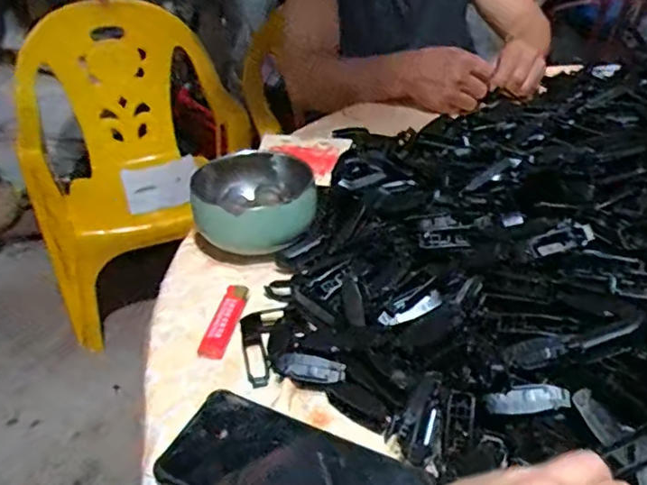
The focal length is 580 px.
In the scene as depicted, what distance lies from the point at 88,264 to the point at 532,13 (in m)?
1.152

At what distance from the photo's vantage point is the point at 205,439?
0.383 metres

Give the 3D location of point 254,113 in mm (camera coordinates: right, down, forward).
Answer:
(-193, -359, 1609)

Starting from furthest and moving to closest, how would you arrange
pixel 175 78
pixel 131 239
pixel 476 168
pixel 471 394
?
pixel 175 78
pixel 131 239
pixel 476 168
pixel 471 394

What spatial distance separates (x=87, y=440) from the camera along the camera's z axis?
4.402 ft

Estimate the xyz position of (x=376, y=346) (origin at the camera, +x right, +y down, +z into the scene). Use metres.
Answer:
(0.038, 0.075, 0.422)

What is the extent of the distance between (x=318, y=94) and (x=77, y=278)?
0.830 metres

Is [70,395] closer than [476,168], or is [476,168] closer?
[476,168]

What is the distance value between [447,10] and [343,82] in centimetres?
30.1

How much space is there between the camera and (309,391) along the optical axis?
0.428 meters

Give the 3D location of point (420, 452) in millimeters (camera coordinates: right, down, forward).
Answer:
(61, 132, 367)

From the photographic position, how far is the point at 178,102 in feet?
6.648

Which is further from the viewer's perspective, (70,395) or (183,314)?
(70,395)

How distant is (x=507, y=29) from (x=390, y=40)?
22.2 centimetres

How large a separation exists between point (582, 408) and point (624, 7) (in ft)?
4.786

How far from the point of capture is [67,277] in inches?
57.26

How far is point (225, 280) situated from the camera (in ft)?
1.743

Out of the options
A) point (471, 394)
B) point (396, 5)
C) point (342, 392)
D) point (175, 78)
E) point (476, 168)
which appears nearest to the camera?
point (471, 394)

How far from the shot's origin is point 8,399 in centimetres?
141.4

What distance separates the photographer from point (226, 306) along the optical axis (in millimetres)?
491

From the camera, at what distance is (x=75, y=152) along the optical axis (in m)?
2.107

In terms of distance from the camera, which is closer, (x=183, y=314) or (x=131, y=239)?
(x=183, y=314)
